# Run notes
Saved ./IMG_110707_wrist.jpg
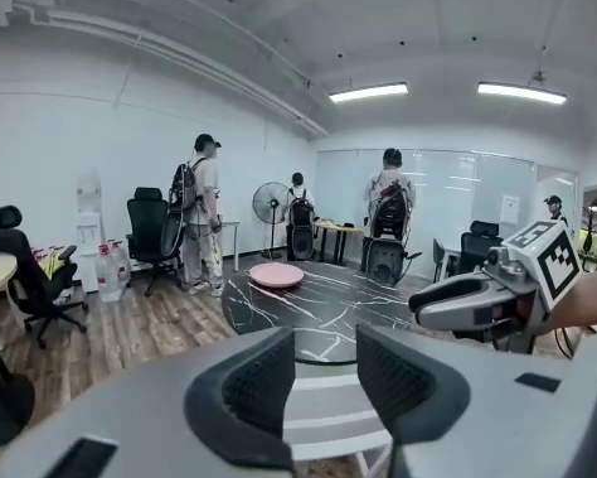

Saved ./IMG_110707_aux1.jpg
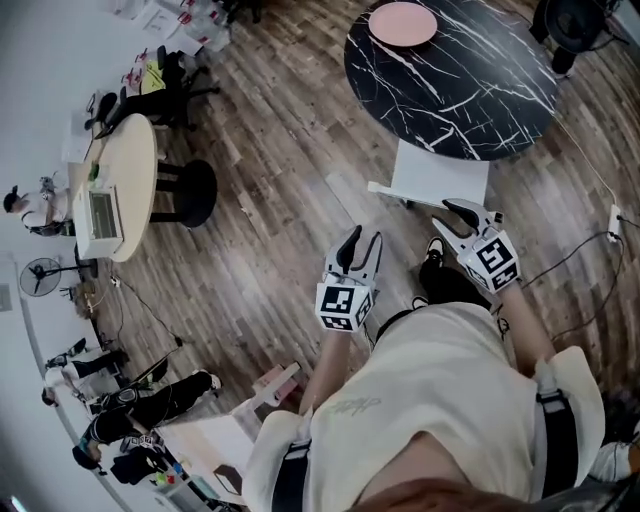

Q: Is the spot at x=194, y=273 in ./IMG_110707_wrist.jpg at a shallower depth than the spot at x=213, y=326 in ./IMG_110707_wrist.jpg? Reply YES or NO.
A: NO.
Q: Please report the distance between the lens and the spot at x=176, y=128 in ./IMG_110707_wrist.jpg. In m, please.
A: 2.15
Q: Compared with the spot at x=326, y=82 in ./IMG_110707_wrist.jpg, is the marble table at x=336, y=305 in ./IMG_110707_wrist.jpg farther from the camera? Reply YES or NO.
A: NO.
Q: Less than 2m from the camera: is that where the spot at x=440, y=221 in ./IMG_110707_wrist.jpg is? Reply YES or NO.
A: NO.
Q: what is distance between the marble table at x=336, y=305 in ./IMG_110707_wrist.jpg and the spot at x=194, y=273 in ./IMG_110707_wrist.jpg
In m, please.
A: 1.95
